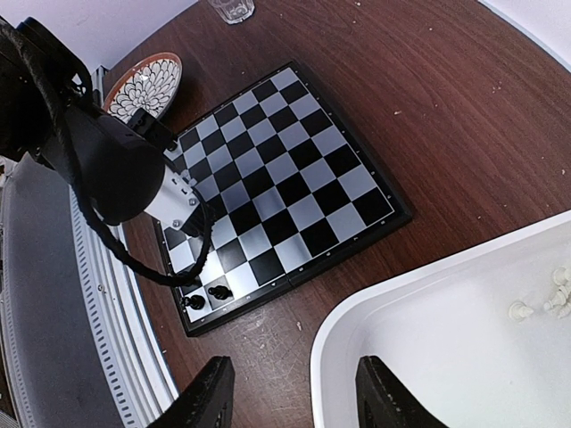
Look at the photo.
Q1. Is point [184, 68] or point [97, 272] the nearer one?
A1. point [97, 272]

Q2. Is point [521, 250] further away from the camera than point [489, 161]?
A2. nope

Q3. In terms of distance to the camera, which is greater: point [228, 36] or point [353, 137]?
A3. point [228, 36]

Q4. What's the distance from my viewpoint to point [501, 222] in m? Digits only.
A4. 0.267

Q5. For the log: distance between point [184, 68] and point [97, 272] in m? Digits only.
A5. 0.394

